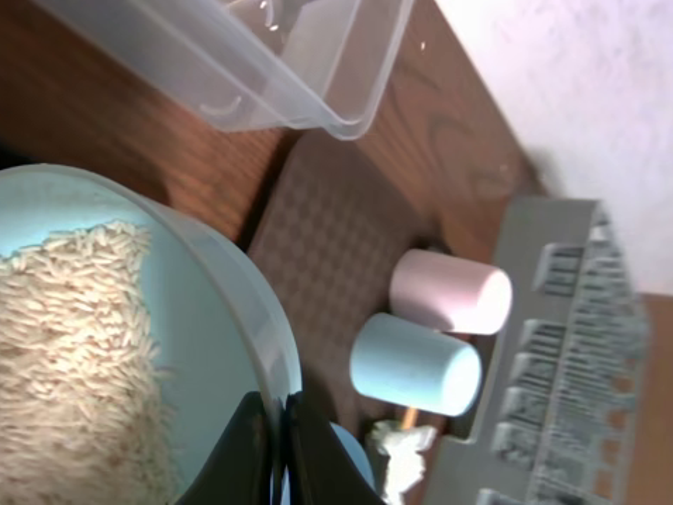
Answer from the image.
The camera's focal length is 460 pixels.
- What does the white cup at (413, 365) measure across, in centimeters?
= 6.1
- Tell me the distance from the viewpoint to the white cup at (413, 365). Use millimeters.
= 352
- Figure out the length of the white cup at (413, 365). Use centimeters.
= 10.2
